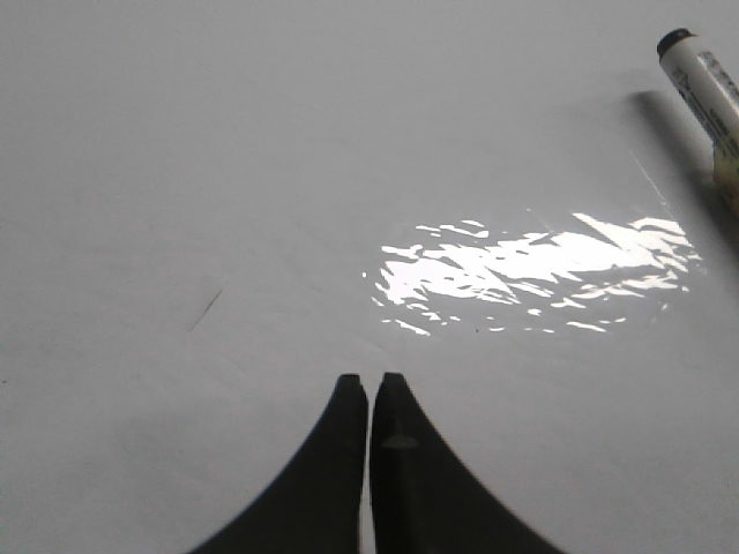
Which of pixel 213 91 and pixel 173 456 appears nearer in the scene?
pixel 173 456

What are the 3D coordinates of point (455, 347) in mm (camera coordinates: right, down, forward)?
(28, 31, 190)

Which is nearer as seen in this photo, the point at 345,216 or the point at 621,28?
the point at 345,216

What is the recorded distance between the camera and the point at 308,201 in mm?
216

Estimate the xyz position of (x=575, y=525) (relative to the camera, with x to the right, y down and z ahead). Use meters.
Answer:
(0.059, 0.078, 0.165)

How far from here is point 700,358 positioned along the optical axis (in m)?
0.188

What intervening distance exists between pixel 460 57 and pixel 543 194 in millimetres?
76

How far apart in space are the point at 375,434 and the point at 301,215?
128 millimetres

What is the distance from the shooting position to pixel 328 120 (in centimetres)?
23.4

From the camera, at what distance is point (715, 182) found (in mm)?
218

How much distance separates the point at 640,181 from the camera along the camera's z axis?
0.220m

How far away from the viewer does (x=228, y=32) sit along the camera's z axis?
257mm

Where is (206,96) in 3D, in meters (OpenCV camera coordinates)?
(-0.069, -0.066, 0.239)

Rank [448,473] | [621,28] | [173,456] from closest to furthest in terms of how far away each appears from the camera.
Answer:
[448,473] → [173,456] → [621,28]

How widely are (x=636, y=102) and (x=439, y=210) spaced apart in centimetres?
9.9

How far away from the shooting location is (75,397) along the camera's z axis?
0.183m

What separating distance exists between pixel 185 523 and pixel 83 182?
0.428 ft

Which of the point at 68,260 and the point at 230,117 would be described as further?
the point at 230,117

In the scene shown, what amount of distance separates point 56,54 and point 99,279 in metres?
0.116

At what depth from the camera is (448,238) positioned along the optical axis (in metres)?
0.209

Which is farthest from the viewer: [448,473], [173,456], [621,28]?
[621,28]

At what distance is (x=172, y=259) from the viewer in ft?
0.671
